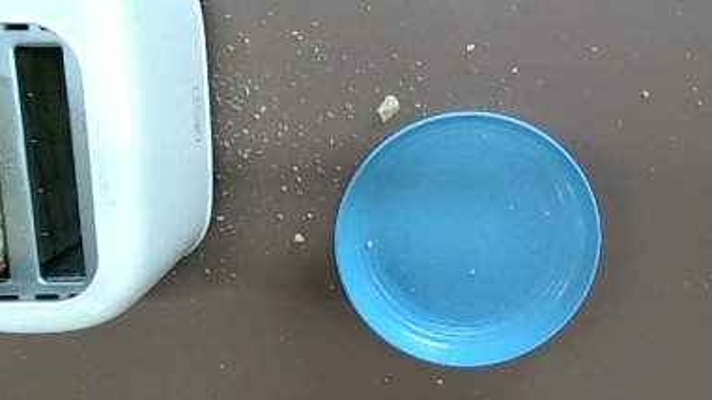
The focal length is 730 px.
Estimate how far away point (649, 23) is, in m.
0.532
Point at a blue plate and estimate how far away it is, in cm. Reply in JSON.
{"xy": [466, 225], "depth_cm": 55.4}
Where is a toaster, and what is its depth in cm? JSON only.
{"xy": [81, 23], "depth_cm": 36.4}
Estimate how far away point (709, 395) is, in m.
0.597
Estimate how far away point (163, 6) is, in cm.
43.5
